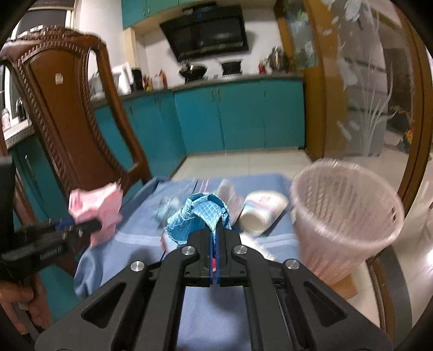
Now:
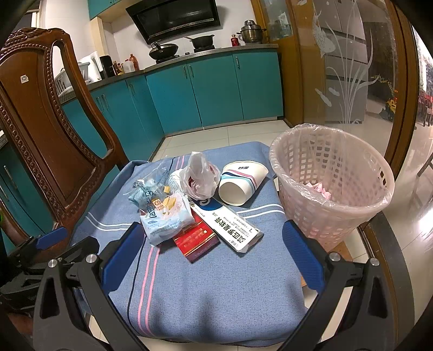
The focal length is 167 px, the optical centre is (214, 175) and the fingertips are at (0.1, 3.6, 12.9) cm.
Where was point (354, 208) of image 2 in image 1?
[363, 243]
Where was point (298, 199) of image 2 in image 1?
[312, 231]
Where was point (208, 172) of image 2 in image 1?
[235, 201]
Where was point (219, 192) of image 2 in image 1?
[240, 220]
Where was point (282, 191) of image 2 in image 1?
[299, 223]
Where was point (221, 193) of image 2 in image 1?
[242, 220]
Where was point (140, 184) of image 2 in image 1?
[165, 202]
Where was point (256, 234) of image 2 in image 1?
[272, 260]
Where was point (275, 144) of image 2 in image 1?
[296, 178]
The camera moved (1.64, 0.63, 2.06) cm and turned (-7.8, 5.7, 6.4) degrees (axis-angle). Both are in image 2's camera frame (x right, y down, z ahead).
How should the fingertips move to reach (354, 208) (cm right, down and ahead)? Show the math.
In image 1: (363, 243)
Lens distortion: too large to triangulate
Estimated depth ≈ 16.6 cm
Right of the camera ≈ 19.3 cm
Down from the camera ≈ 4.6 cm
From the fingertips = (right, down, depth) − fingertips = (19.3, 4.6, 16.6) − (0.1, 3.6, 12.9) = (19.2, 1.0, 3.7) cm
Would closing now pinch that exact spot? no
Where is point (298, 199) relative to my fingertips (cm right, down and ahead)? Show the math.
In image 1: (312, 231)
Lens distortion: too large to triangulate
Estimated depth ≈ 23.3 cm
Right of the camera ≈ 13.0 cm
Down from the camera ≈ 3.7 cm
From the fingertips = (right, down, depth) − fingertips = (13.0, 3.7, 23.3) − (0.1, 3.6, 12.9) = (12.9, 0.1, 10.4) cm
Would closing now pinch that exact spot? no
